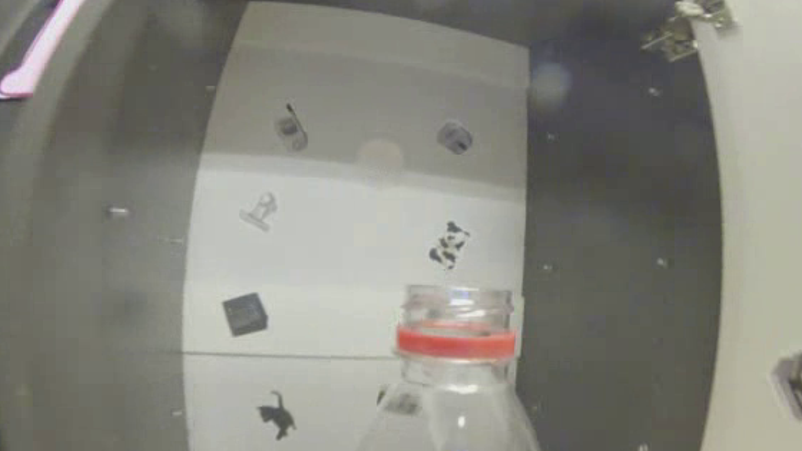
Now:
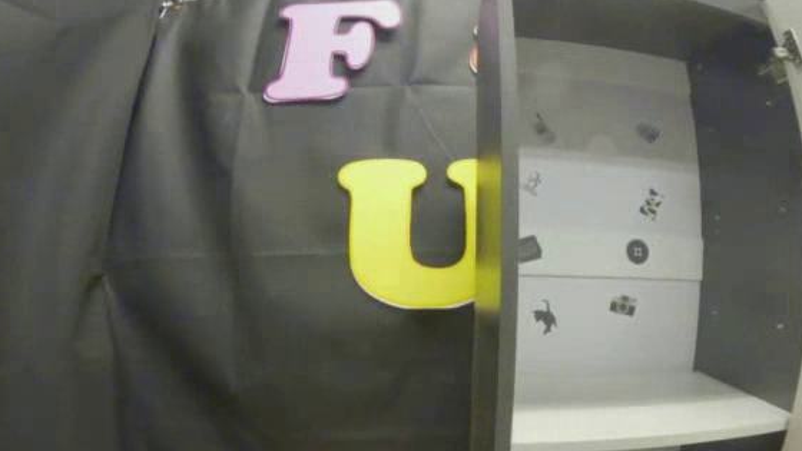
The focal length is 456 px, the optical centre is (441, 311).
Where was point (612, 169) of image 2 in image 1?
[393, 192]
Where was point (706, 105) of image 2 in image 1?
[547, 103]
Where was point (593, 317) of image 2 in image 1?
[348, 416]
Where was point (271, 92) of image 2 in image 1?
[15, 88]
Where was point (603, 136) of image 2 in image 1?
[382, 143]
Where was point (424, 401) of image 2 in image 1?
out of view
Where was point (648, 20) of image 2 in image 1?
out of view
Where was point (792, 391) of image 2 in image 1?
out of view
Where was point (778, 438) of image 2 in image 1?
out of view
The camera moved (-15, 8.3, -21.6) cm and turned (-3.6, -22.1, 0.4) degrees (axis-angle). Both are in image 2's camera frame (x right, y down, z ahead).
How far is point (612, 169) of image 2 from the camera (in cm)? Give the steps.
In image 1: (393, 192)
Lens distortion: too large to triangulate
Depth by eye ≈ 65.7 cm
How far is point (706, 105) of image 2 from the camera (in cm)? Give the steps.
In image 1: (547, 103)
Lens distortion: too large to triangulate
Depth by eye ≈ 58.7 cm
